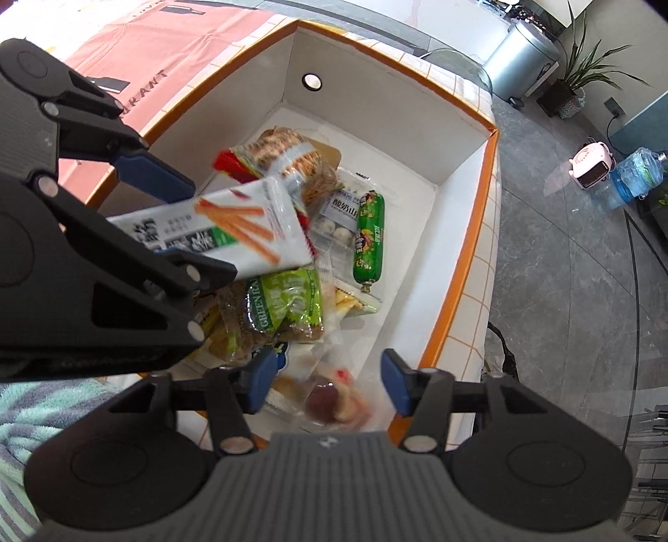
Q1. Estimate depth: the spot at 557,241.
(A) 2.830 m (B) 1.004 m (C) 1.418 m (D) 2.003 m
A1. B

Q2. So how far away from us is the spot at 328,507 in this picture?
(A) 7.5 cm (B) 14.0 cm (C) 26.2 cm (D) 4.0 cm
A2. D

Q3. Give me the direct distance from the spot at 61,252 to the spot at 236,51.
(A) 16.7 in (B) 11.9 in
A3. A

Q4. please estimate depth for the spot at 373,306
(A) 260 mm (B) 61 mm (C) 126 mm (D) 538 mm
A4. A

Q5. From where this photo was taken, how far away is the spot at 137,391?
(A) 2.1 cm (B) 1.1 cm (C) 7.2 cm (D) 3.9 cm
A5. C

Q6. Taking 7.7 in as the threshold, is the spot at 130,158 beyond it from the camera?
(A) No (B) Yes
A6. A

